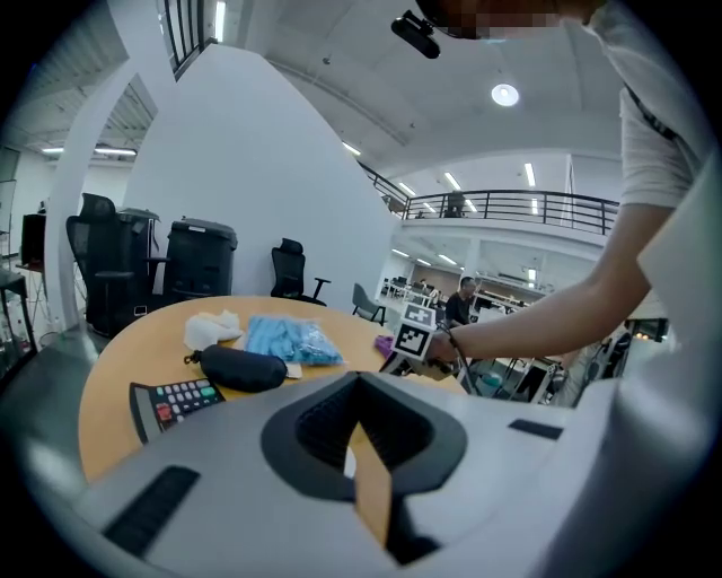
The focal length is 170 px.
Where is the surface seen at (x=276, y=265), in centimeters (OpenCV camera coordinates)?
(-96.6, -26.0, 184.8)

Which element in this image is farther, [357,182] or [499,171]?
[499,171]

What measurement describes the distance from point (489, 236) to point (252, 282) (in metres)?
4.28

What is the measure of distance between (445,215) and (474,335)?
14.968ft

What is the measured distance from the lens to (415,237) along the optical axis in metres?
4.71

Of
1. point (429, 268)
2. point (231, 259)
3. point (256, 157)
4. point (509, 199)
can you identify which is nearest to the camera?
point (231, 259)

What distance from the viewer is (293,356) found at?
370mm

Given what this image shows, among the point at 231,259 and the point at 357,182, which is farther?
the point at 357,182

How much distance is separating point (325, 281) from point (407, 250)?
13.516 ft

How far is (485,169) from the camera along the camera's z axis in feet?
10.88

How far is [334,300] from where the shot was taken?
2.80 meters

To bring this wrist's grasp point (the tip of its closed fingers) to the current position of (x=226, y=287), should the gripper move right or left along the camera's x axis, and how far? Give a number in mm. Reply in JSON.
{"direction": "left", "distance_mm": 1202}

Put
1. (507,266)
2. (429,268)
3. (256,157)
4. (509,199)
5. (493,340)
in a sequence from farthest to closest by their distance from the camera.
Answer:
(429,268), (507,266), (509,199), (256,157), (493,340)

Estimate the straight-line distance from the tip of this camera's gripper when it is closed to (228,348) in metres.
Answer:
0.30

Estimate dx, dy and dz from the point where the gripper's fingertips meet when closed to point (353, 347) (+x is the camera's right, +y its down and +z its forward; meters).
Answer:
(-0.031, 0.149, 0.455)

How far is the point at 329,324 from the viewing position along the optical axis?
705mm

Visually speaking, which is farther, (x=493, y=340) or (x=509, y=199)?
(x=509, y=199)

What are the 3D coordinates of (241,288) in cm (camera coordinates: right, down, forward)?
(-139.7, 0.3, 177.5)

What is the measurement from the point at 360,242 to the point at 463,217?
2.62 metres

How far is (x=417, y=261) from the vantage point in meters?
5.78

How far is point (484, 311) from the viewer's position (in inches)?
63.69

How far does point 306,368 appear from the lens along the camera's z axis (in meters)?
0.38

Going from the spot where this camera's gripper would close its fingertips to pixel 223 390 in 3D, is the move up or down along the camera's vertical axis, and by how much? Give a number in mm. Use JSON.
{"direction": "down", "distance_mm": 131}

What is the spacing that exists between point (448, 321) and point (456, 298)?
1.066 ft

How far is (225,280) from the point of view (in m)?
1.25

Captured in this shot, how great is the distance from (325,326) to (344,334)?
3.39 inches

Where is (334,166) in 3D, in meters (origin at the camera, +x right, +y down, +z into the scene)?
(-0.376, -1.779, 2.159)
